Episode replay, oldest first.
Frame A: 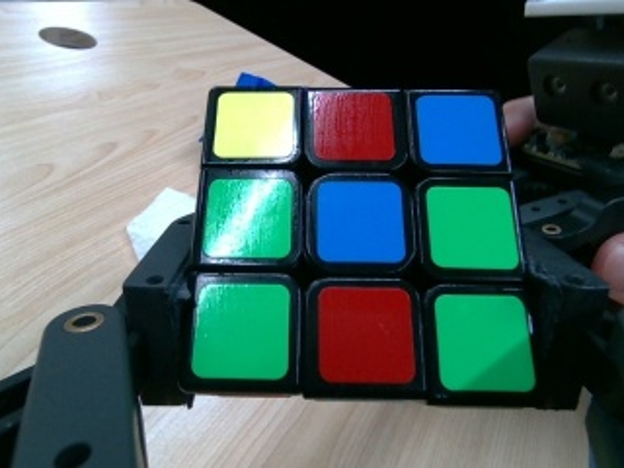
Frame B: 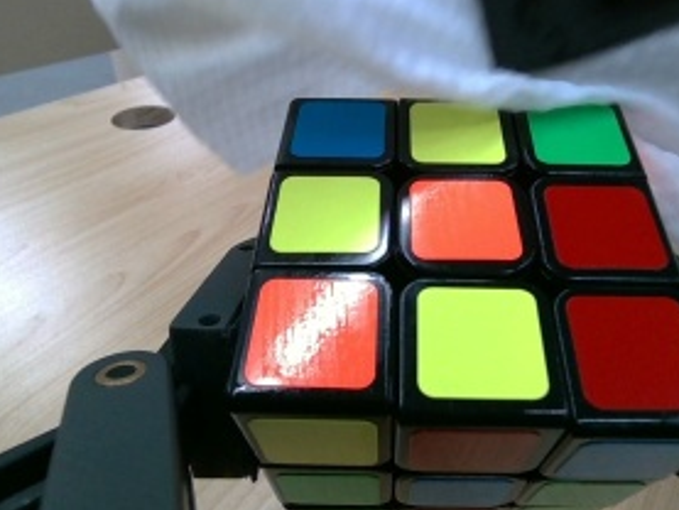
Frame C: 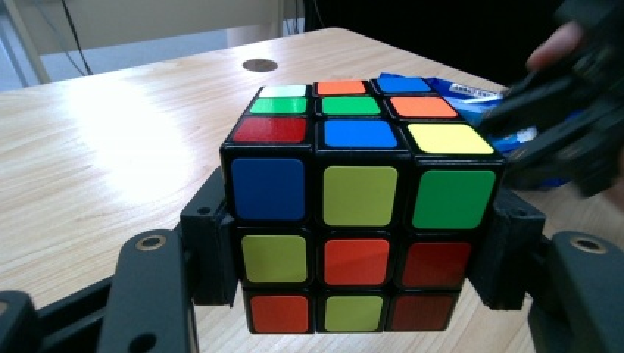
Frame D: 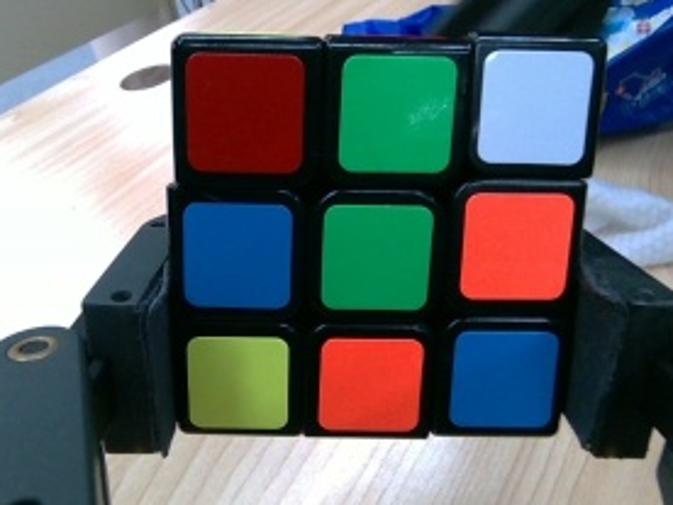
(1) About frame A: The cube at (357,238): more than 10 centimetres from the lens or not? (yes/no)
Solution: No
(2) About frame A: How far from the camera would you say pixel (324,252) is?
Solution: Looks like 7.9 centimetres.
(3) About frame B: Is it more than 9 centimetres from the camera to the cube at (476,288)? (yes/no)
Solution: No
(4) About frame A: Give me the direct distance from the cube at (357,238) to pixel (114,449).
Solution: approx 5.1 centimetres
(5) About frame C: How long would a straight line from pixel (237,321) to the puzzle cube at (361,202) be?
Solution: That's roughly 13.8 centimetres.
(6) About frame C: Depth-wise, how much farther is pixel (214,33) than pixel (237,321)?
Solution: Close to 146.8 centimetres.
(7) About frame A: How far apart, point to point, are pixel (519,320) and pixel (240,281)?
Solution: Around 5.0 centimetres.
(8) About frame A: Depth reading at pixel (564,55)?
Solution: Depth: 16.0 centimetres.
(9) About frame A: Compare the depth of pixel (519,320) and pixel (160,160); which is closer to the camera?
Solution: It looks like pixel (519,320) is nearer.
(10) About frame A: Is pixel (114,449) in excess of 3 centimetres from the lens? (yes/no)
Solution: Yes
